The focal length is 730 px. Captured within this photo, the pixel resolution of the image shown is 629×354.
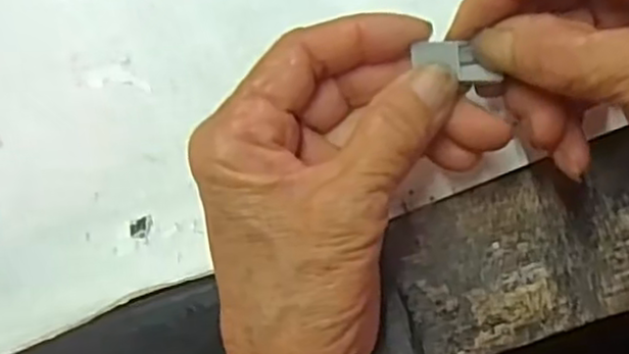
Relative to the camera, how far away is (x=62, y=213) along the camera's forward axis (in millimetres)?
278

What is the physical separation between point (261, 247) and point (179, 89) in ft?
0.33

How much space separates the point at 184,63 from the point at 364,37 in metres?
0.09

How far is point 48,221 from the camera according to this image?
0.28 meters

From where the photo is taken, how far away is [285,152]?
212mm

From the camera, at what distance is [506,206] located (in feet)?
0.85

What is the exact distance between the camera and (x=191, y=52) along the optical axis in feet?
0.92

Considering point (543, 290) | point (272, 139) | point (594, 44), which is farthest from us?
point (543, 290)

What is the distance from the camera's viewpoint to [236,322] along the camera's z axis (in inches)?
8.00

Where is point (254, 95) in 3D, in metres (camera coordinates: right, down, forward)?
(-0.017, -0.024, 0.211)

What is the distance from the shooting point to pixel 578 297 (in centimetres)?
25.4

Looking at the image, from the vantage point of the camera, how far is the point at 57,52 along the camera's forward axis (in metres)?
0.28

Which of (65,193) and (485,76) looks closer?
(485,76)

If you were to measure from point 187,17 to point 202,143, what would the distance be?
0.293ft

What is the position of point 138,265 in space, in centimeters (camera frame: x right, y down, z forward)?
(-6.5, 3.2, 27.1)

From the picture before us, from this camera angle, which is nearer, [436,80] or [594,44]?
[594,44]

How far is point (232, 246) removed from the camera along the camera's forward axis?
0.20 metres

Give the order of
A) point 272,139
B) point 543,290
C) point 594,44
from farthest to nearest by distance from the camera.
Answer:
point 543,290, point 272,139, point 594,44

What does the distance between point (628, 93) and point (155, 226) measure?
0.557ft

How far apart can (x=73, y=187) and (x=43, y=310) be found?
47 mm

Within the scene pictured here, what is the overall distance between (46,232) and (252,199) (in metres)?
0.11

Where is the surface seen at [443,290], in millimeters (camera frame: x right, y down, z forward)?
(46, 40, 261)
